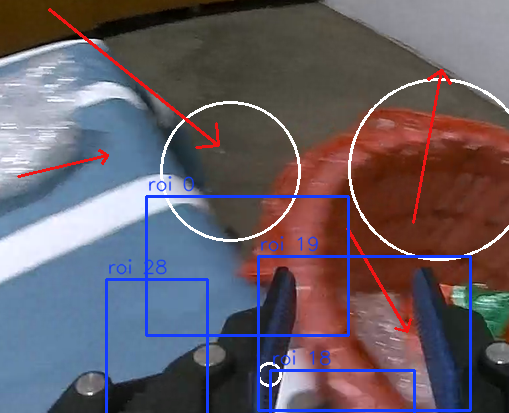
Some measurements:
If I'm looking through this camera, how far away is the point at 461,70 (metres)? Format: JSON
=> {"answer_m": 1.4}
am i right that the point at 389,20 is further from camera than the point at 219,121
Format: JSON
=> {"answer": true}
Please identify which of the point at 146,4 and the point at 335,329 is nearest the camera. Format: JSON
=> {"answer": "point at 335,329"}
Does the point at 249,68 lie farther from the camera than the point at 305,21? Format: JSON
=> {"answer": false}
